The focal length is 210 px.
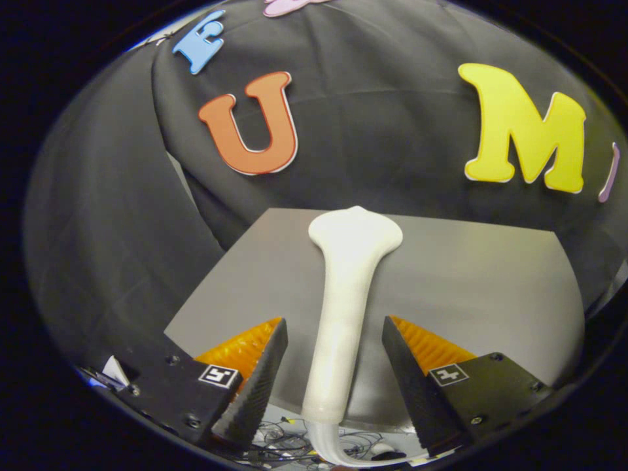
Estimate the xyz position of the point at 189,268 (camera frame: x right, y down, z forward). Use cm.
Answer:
(-45.8, 13.4, 66.1)

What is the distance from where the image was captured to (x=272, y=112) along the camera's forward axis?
352 mm

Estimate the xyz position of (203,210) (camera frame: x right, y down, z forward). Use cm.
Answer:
(-38.5, -9.6, 65.0)

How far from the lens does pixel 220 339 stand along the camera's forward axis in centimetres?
14.5

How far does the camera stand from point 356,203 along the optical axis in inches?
17.52

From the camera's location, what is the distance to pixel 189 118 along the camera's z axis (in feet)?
1.34

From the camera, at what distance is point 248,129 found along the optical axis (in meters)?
0.40

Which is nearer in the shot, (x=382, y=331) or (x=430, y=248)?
(x=382, y=331)

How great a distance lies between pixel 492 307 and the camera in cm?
11.0

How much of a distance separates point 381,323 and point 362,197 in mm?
343

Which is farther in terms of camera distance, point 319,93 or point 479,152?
point 319,93

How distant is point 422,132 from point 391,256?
279 mm

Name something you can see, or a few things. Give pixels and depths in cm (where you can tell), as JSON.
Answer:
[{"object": "plain grey tabletop", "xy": [488, 281], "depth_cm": 13.0}, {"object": "pale hose", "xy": [331, 448]}]

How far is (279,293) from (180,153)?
58.9 cm

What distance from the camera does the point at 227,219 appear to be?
0.64 m

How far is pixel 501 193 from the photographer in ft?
0.94

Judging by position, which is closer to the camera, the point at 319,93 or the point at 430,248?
the point at 430,248

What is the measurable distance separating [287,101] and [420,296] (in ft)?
1.40
